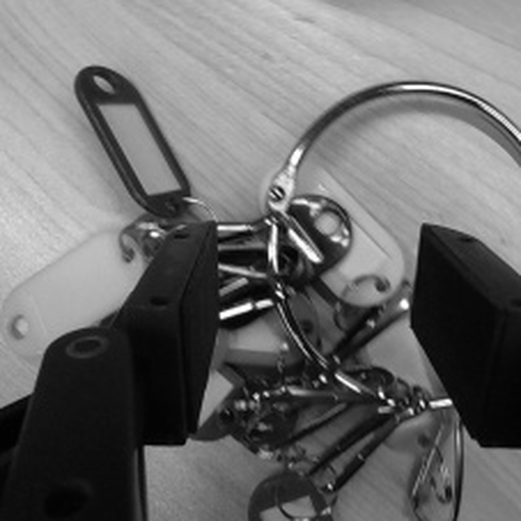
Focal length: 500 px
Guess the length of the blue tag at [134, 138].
4.7 cm
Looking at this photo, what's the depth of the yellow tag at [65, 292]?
13.6 cm
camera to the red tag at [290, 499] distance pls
13.5 cm
